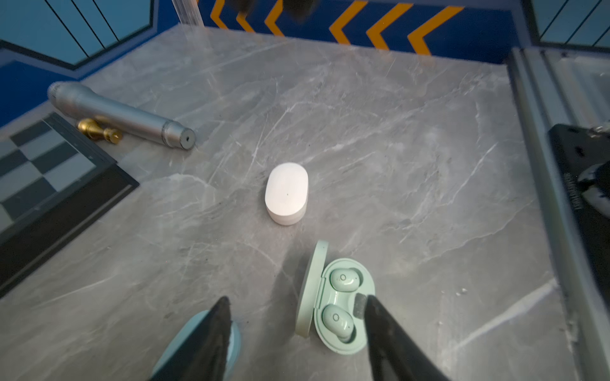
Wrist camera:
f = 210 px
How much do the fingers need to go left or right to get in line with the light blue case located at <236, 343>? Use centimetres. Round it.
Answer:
4 to the left
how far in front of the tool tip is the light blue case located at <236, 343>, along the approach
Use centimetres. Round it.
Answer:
3
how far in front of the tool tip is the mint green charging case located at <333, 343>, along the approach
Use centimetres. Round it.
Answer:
2
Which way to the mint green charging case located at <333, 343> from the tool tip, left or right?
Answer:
right
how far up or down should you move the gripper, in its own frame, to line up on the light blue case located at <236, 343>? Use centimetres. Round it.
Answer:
7 down
